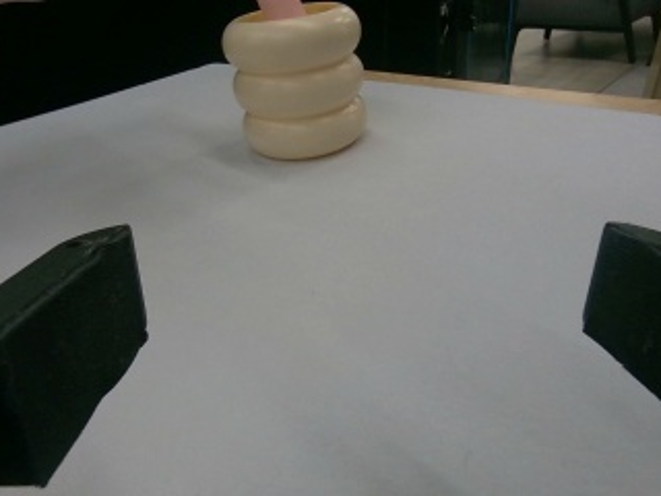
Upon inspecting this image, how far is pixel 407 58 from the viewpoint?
1.49 m

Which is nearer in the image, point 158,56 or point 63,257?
point 63,257

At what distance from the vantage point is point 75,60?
29.69 inches

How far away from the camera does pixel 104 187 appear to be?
0.35 m

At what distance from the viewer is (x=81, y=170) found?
0.39 meters

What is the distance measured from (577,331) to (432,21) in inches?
60.96

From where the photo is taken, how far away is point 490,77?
185.7 cm

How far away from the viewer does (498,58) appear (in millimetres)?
1875

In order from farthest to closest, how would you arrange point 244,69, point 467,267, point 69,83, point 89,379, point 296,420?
point 69,83
point 244,69
point 467,267
point 296,420
point 89,379

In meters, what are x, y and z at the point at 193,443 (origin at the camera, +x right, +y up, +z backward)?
(-0.048, -0.069, -0.157)

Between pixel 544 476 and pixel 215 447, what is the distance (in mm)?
106

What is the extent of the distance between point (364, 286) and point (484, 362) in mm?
68

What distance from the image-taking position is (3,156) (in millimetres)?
443

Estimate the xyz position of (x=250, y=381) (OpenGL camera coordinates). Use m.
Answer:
(-0.031, -0.053, -0.177)

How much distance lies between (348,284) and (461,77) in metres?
1.58

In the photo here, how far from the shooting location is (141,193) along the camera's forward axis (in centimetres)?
33.6

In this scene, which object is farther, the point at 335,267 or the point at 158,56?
the point at 158,56
